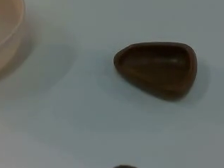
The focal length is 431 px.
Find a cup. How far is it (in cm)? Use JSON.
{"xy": [156, 68], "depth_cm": 49.8}
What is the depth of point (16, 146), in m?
0.447
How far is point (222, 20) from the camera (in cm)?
56.2
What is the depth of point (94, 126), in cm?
46.1
